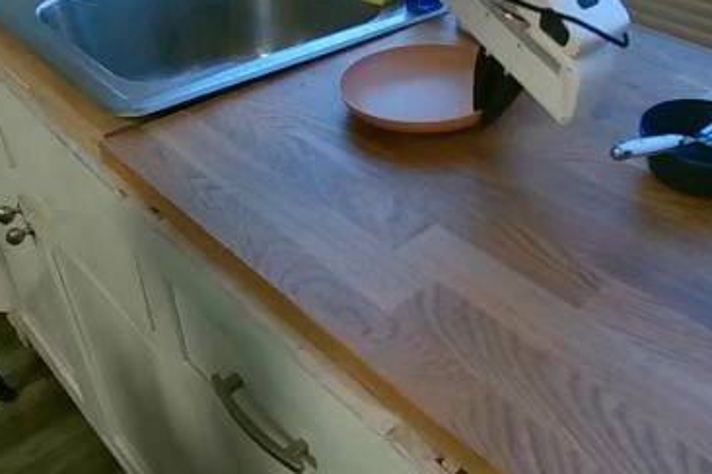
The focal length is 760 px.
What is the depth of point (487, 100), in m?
0.736
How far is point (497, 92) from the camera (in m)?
0.713
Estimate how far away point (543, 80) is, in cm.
64.2
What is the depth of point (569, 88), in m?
0.616
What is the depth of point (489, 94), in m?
0.730
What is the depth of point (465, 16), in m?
0.697
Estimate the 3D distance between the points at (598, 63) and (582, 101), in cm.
3.3
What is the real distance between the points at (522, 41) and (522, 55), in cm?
1.2
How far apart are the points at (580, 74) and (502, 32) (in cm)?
9.7
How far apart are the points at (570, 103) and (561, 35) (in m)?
0.063
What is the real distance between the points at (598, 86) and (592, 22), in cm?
5.6
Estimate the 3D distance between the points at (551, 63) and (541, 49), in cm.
1.4
